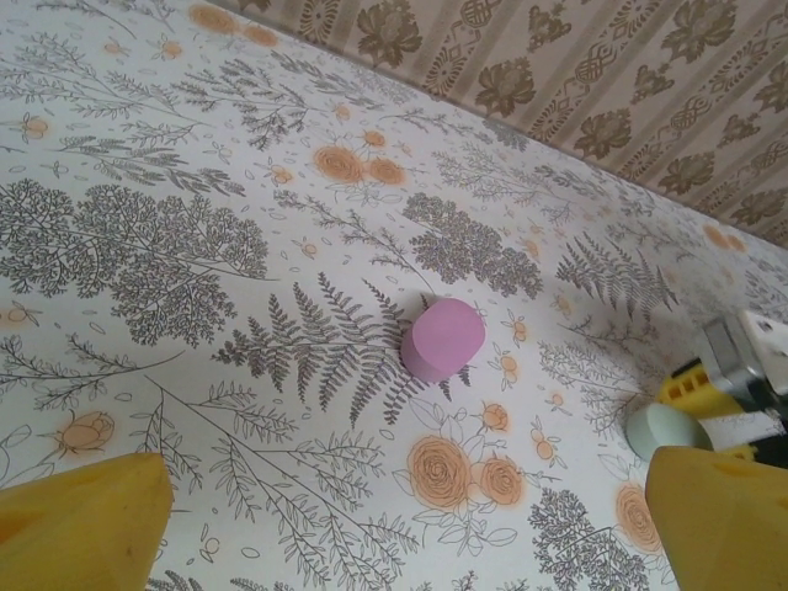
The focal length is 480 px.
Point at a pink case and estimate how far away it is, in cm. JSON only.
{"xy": [445, 337], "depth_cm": 29.2}
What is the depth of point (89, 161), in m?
0.284
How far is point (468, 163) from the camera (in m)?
0.454
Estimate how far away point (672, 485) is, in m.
0.086
